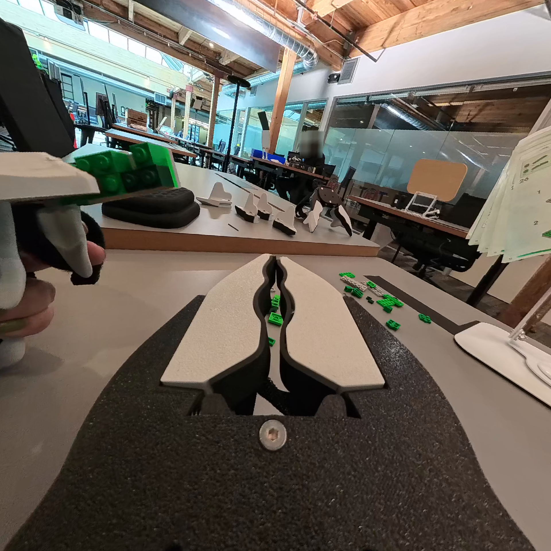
So how far is the surface at <113, 242> from the surface at <187, 482>, in cm? Roughly is fine. Digits only.
36
Say whether the surface at <187, 482> sits closer to the lens than the surface at <113, 242> does.
yes
How far into the scene is the surface at <276, 241>, counting from the camera, in cm? Roughly is fine. Digits only.
46
The surface at <254, 210> vs the surface at <291, 389>, which is nearer the lens?
surface at <291, 389>
I'd like the distance from the camera to the surface at <98, 370>. Use cm. Roughly is fine. Digits only.
17
Give the depth of the surface at <338, 9> relative to the camera. Use cm. Roughly is fine. Digits only.
400
